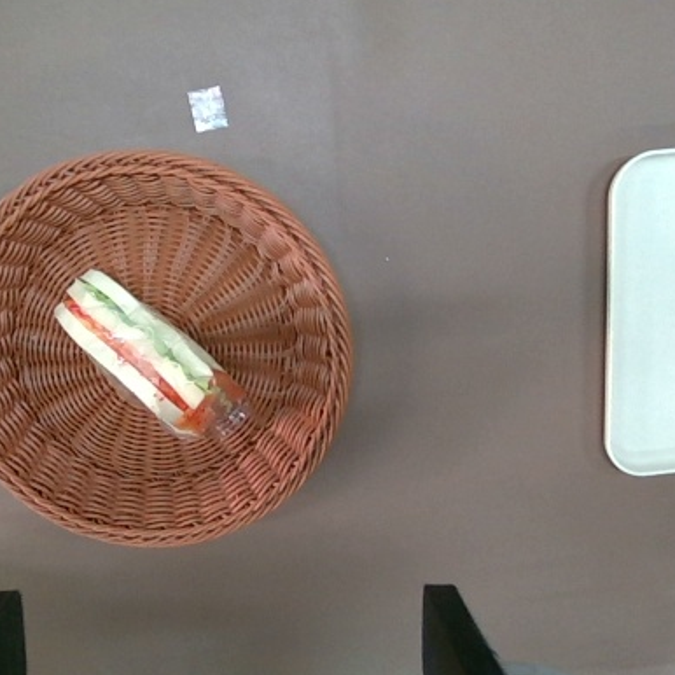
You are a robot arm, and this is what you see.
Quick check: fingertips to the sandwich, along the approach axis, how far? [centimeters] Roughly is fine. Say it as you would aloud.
Twenty-eight centimetres.
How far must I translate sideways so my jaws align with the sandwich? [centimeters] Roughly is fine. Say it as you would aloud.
Six centimetres to the left.
